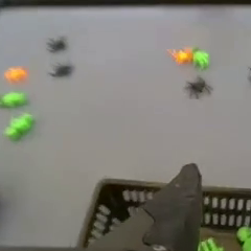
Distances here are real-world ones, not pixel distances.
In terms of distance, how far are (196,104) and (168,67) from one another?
0.253 feet

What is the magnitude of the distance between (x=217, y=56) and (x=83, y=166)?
0.225 m

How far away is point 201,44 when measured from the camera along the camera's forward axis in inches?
18.38

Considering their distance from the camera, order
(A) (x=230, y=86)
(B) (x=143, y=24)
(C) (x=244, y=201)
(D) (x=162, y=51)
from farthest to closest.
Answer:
(B) (x=143, y=24) > (D) (x=162, y=51) > (A) (x=230, y=86) > (C) (x=244, y=201)

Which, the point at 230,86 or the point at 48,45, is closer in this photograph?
the point at 230,86

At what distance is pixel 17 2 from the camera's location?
629mm

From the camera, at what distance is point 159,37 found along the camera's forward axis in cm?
49.7

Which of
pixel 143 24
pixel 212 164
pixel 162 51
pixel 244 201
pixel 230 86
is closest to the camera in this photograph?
pixel 244 201

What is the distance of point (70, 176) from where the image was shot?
0.376 metres

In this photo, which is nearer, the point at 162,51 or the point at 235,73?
the point at 235,73

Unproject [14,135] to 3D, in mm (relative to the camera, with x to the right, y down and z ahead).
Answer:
(-125, 11, 424)

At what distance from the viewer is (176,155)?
361 mm

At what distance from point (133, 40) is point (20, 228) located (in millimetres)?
293

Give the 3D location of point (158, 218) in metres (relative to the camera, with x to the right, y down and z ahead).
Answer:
(0.007, 0.019, 0.069)

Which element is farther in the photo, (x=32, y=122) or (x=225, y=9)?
(x=225, y=9)

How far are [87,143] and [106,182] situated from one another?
112 mm

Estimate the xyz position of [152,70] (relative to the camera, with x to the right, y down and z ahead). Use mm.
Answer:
(37, -73, 454)

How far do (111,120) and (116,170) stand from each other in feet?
0.229

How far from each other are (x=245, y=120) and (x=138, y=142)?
0.404 ft

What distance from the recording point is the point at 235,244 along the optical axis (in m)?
0.282

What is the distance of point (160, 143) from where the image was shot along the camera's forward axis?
1.232 ft

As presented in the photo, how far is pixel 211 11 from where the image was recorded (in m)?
0.511

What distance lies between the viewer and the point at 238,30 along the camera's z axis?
46.8cm
